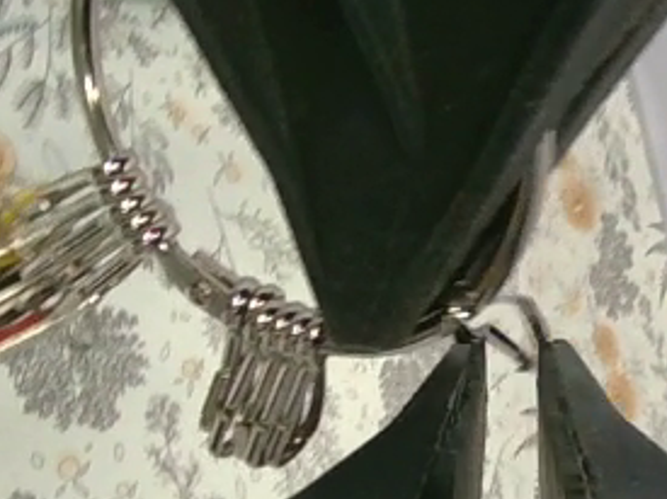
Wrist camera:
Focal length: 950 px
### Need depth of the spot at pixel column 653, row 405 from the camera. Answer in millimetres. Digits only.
685

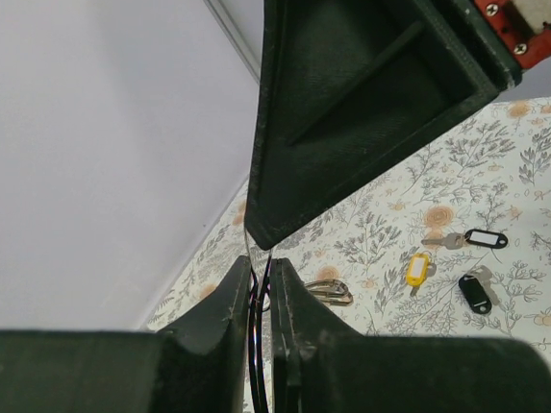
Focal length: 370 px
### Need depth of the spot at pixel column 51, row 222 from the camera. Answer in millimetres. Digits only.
619

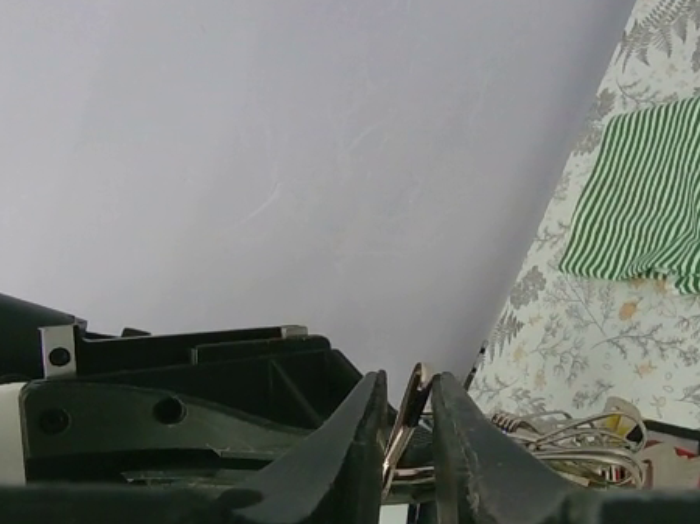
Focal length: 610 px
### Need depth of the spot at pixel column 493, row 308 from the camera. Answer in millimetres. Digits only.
842

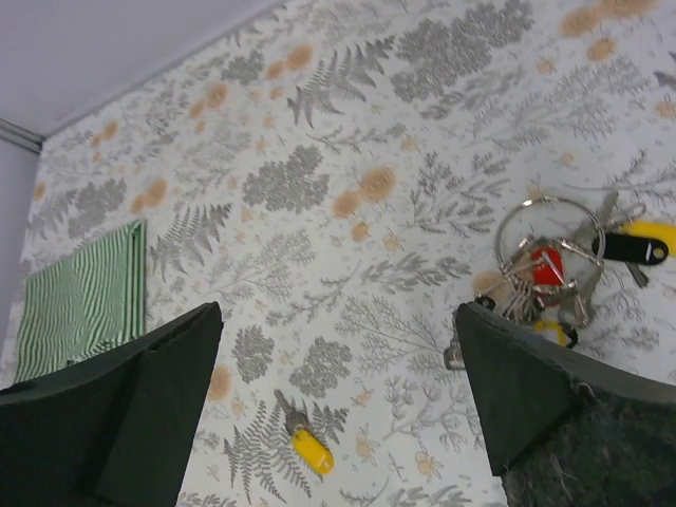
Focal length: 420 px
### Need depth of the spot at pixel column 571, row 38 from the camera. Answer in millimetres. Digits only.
382

